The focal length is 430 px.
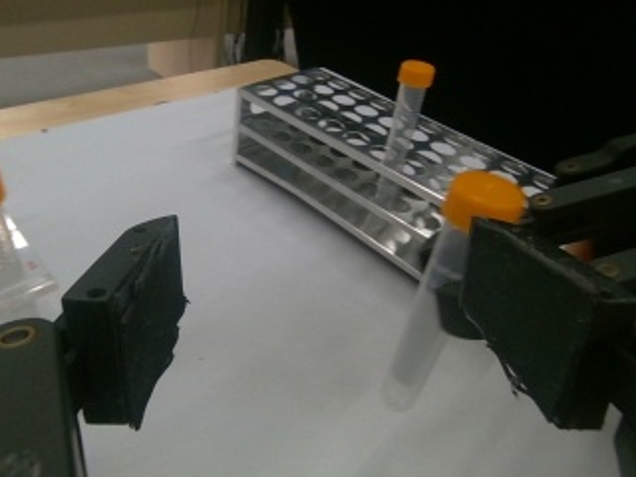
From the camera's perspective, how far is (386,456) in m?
0.218

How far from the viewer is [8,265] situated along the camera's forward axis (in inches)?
6.27

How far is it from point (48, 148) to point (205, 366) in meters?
0.258

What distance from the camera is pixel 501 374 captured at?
273 millimetres

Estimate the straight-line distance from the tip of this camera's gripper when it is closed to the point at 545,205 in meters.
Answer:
0.095

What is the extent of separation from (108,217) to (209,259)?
85 mm

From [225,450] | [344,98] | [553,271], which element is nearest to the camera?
[553,271]

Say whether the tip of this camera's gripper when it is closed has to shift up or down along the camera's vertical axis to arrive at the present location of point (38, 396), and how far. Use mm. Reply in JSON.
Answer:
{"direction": "down", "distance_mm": 18}

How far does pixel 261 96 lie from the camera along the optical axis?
0.344m

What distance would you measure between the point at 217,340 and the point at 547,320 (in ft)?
0.653

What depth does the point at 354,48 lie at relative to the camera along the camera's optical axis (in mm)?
1323

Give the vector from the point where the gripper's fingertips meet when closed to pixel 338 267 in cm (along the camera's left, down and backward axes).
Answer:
(-1.5, 1.9, -20.4)

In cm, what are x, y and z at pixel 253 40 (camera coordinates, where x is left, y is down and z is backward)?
(22.4, -68.2, -147.0)

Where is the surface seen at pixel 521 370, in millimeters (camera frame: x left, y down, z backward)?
(-38, 25, -86)

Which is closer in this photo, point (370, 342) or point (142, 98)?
point (370, 342)

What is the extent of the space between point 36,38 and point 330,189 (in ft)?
4.665

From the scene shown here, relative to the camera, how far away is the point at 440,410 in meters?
0.245

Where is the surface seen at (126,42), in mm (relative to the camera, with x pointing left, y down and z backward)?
(687, -702, -1482)

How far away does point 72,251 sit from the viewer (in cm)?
27.2

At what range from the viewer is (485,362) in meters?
0.278

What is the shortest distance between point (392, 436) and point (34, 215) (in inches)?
10.83

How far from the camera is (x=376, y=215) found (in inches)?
12.09

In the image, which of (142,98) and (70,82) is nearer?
(142,98)

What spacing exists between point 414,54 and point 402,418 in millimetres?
1130

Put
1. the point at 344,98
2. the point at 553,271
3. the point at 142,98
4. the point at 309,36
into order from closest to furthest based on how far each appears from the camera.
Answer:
the point at 553,271, the point at 344,98, the point at 142,98, the point at 309,36

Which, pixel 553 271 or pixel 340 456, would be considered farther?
pixel 340 456

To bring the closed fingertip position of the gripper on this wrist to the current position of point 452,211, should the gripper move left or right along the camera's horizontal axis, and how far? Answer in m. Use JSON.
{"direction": "right", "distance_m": 0.041}
